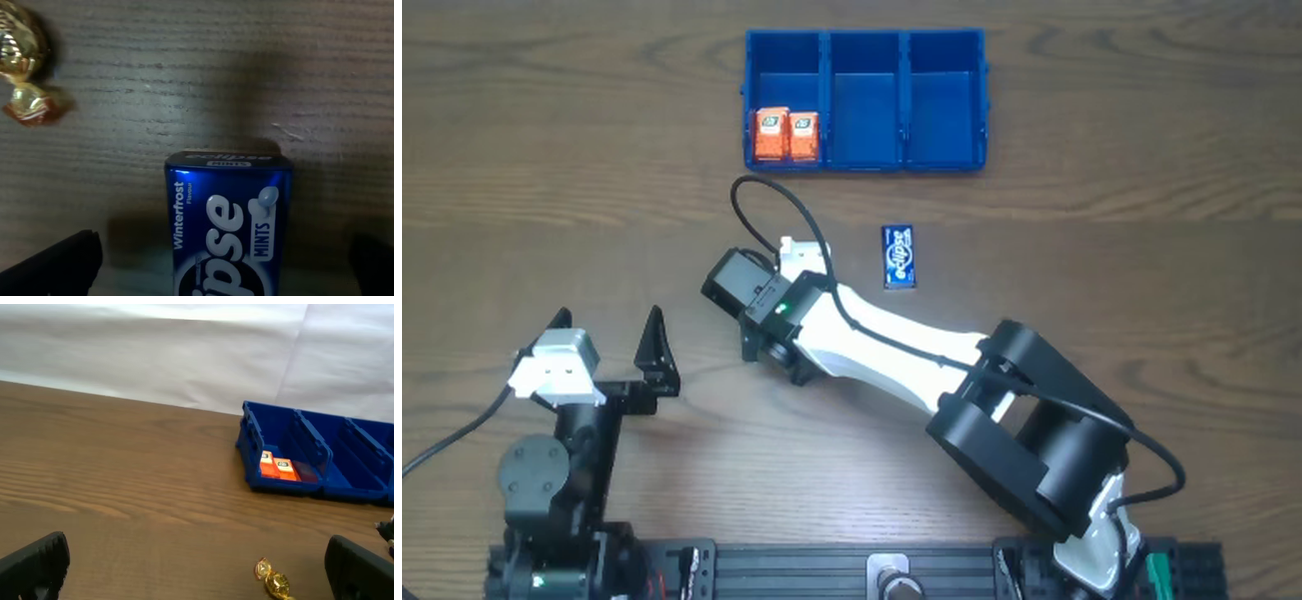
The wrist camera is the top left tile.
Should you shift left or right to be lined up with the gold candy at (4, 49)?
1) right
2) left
2)
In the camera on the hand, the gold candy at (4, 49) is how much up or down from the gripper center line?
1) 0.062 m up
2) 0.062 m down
1)
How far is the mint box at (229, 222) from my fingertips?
0.023 m.
